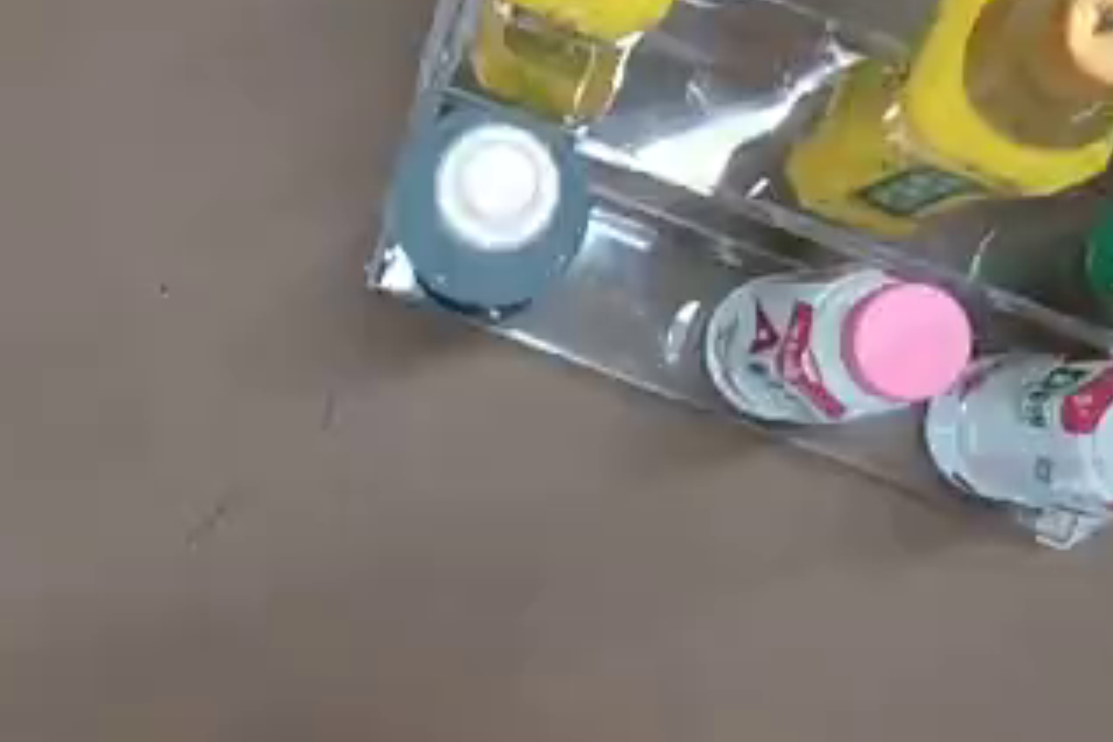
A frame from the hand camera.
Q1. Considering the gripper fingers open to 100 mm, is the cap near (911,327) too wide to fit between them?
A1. no

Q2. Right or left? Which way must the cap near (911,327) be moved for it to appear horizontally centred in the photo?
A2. left

